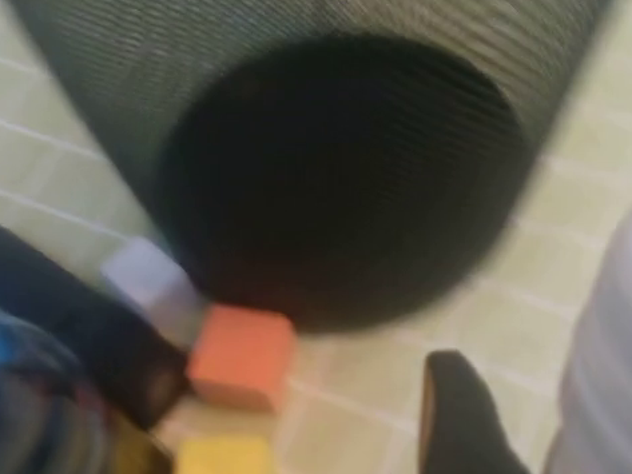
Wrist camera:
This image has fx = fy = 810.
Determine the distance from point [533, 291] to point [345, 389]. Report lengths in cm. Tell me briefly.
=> About 10.6 centimetres, straight-line.
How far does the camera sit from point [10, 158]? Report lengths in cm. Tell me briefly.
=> 51.4 centimetres, roughly.
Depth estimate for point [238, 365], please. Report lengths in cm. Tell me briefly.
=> Its depth is about 36.0 centimetres.
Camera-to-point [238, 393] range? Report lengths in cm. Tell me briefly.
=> Somewhere near 36.3 centimetres.
